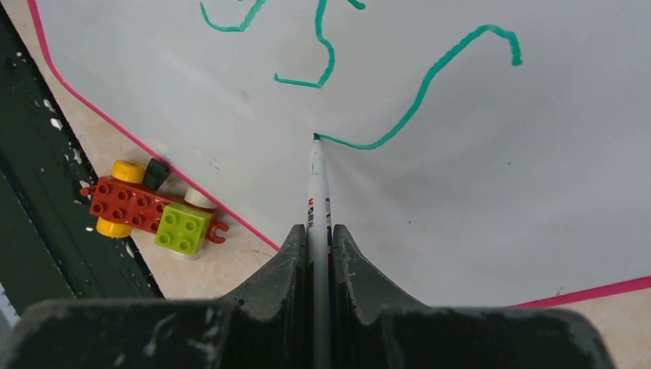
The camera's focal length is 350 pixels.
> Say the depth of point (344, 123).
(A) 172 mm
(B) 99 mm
A
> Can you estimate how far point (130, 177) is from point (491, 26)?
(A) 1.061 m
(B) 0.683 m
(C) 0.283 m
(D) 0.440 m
C
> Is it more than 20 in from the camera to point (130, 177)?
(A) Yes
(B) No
B
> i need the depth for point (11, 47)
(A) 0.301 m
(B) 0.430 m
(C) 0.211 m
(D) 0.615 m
A
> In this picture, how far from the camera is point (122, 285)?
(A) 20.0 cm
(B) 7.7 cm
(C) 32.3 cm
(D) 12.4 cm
C
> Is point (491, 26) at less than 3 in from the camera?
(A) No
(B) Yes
A
